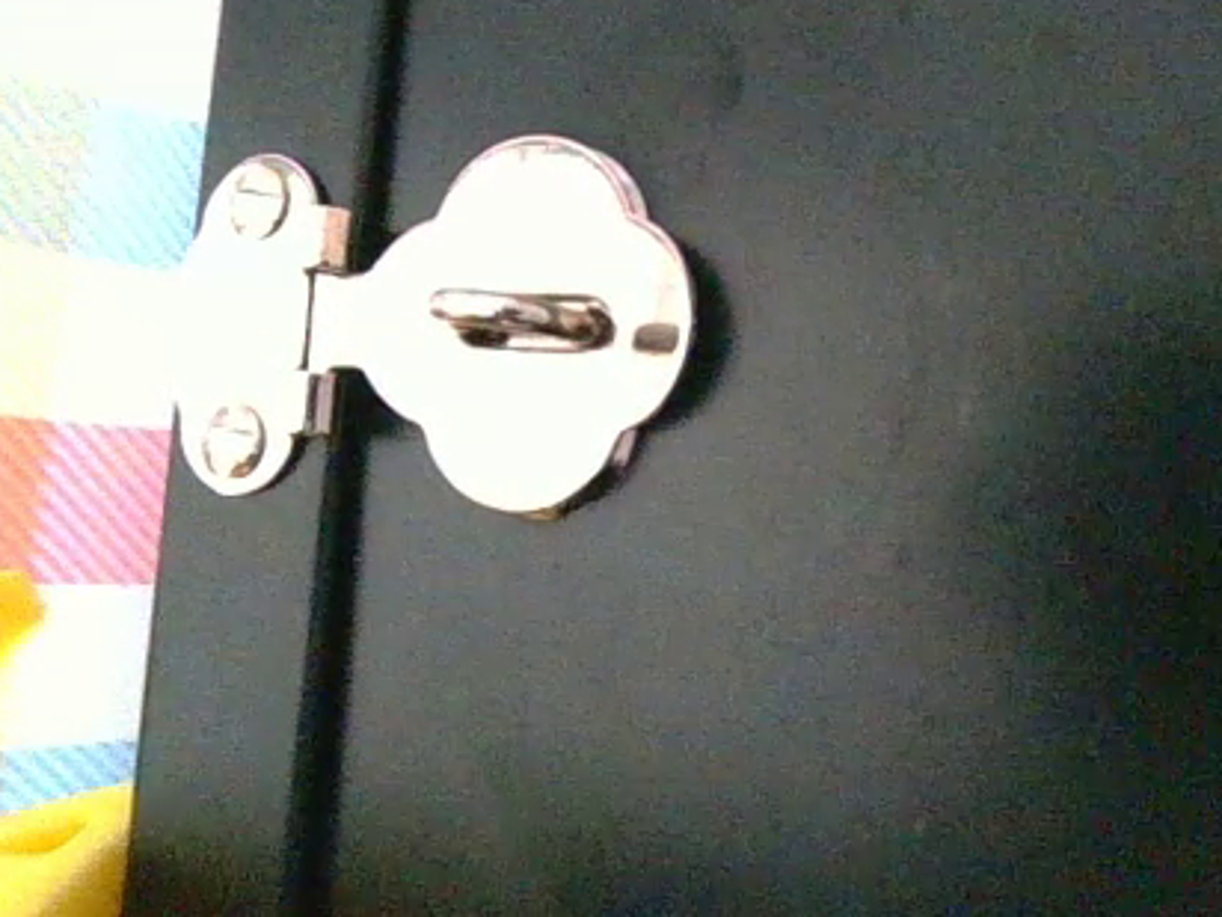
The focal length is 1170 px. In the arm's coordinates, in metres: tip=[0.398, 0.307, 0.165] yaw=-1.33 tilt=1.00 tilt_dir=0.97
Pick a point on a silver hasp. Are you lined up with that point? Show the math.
Silver hasp: at (496, 330)
Going straight down, the gripper lands at: (737, 826)
Gap right in the image ≈ 0.008 m, ignoring height (the point only appears left of the landing spot because of the viewpoint)
Gap up in the image ≈ 0.034 m
Image right, in the arm's axes = (cos(yaw), sin(yaw)) = (cos(-1.33), sin(-1.33)) = (0.238, -0.971)
Image up, in the arm's axes = (-sin(yaw), cos(yaw)) = (0.971, 0.238)
Move = gap right × image right + gap up × image up = 0.008 × (0.238, -0.971) + 0.034 × (0.971, 0.238) = (0.035, 0.000) m
New position = tip + move = (0.398, 0.307) + (0.035, 0.000) = (0.433, 0.307) m
Distance to move = √(0.035² + 0.000²) = 0.035 m
Lined up (within 0.02 m)? 0.035 ≥ 0.02, so no
